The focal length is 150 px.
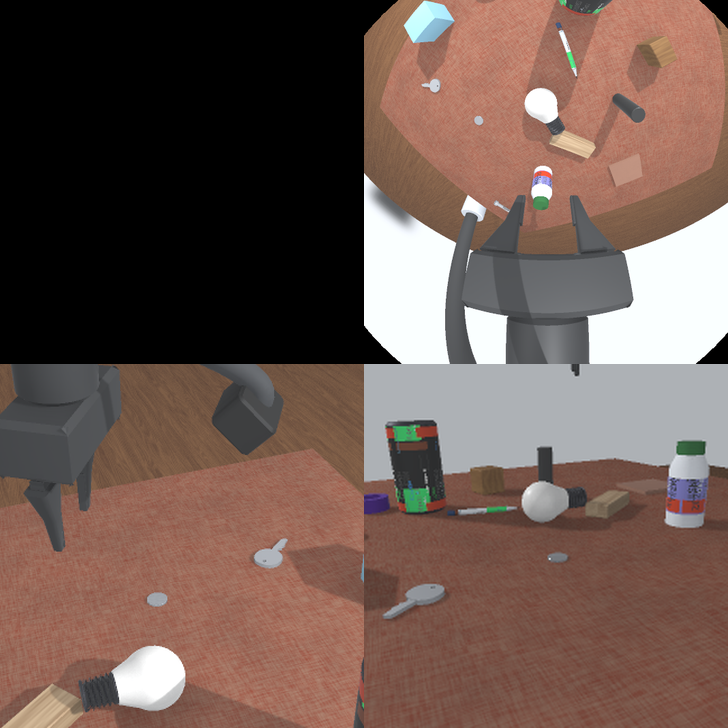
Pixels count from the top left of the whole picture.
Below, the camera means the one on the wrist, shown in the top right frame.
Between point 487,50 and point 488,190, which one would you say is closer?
point 487,50

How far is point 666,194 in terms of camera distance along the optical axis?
1.618m

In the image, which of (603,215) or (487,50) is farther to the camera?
(603,215)

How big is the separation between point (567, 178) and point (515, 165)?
0.125 metres

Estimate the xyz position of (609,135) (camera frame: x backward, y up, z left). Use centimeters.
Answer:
(-25.9, 9.0, -12.4)

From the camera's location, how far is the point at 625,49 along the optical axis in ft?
0.445

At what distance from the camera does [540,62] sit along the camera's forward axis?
6.70 inches

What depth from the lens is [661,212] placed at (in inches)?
77.79

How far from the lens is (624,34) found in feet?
0.380

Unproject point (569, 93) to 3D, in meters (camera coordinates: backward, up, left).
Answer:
(-0.206, 0.145, -0.038)

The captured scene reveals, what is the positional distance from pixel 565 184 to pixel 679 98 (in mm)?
340

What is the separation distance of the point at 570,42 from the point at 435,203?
2779mm

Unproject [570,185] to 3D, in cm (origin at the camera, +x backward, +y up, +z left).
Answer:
(-36.9, -1.0, -6.3)

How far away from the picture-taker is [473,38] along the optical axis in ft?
0.425

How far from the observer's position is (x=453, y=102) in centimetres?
21.2

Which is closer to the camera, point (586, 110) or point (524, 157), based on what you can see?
point (586, 110)

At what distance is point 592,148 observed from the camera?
0.868 feet

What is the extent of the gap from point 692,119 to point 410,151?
7.422ft

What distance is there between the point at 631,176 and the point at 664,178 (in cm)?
13.6

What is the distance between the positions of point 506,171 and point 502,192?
81mm

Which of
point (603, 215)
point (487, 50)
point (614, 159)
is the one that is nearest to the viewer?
point (487, 50)

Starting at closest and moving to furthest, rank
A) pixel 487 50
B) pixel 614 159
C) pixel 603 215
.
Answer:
pixel 487 50
pixel 614 159
pixel 603 215

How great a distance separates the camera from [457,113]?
0.231m
